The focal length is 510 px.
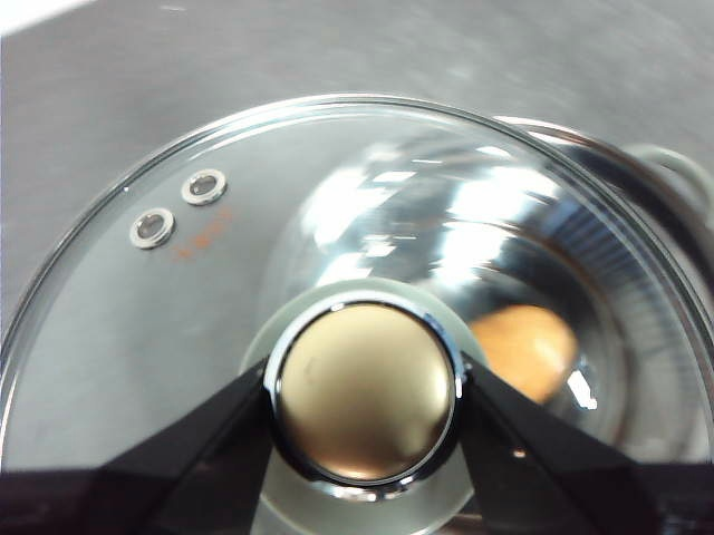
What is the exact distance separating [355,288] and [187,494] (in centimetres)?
5.4

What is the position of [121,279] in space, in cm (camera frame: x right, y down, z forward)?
(-8.5, 0.4, 17.8)

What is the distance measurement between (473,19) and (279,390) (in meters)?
0.513

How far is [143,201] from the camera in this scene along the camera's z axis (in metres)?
0.185

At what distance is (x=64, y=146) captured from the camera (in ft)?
1.484

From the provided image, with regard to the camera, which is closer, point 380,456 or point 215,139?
point 380,456

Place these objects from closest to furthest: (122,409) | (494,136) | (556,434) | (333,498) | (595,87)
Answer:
1. (556,434)
2. (333,498)
3. (122,409)
4. (494,136)
5. (595,87)

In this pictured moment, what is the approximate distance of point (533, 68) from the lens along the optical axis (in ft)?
1.620

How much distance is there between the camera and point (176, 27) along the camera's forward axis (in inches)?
20.10

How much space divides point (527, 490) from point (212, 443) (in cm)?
5.4

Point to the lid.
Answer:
(201, 280)

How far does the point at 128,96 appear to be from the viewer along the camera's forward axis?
47.5cm

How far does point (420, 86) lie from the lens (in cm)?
48.4

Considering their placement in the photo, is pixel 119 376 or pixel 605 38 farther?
pixel 605 38

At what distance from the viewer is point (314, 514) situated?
11.3 centimetres

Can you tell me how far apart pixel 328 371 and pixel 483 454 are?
1.42 inches

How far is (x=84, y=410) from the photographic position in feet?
0.530

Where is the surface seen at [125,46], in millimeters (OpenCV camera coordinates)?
(-235, -218, 500)
